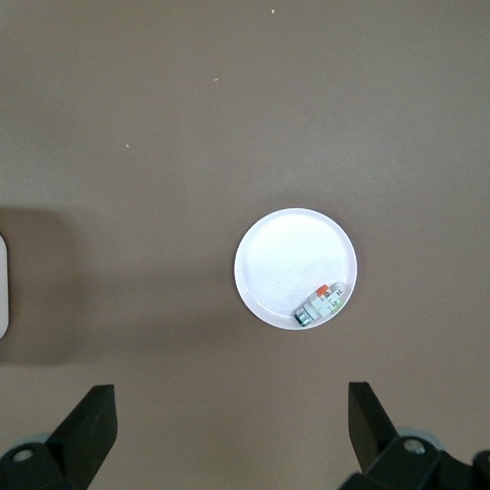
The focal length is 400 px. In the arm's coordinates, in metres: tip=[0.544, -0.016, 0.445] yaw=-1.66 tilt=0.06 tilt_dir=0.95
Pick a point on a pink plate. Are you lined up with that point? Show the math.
Pink plate: pixel (282, 256)
Going straight down, the gripper lands at: (264, 261)
Gap right in the picture ≈ 0.026 m
Gap up in the picture ≈ 0.007 m
Picture right, in the arm's axes = (cos(yaw), sin(yaw)) = (cos(-1.66), sin(-1.66)) = (-0.089, -0.996)
Picture up, in the arm's axes = (-sin(yaw), cos(yaw)) = (0.996, -0.089)
Move = gap right × picture right + gap up × picture up = 0.026 × (-0.089, -0.996) + 0.007 × (0.996, -0.089) = (0.005, -0.027) m
Goal = tip + move = (0.544, -0.016) + (0.005, -0.027) = (0.549, -0.043) m
Distance to move = √(0.005² + (-0.027)²) = 0.027 m
Lined up (within 0.02 m)? 0.027 ≥ 0.02, so no
